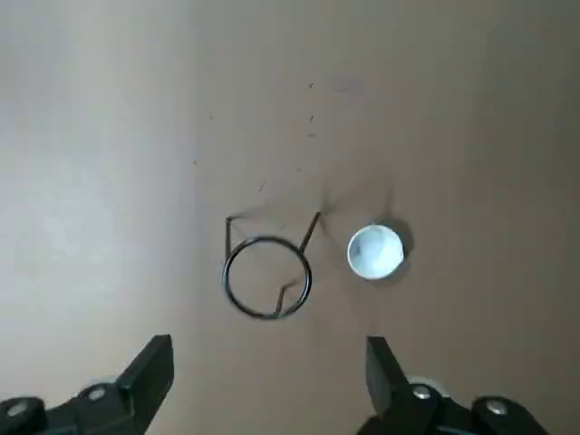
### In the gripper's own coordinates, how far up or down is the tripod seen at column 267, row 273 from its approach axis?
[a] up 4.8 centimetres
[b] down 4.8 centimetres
[b]

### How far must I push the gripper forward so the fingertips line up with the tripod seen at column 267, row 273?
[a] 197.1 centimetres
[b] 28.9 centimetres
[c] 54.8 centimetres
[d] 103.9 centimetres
[b]

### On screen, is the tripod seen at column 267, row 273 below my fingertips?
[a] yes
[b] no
[b]

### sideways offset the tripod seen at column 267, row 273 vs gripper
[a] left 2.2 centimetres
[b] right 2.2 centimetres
[a]

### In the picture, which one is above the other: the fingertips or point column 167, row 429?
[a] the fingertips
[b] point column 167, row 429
[a]

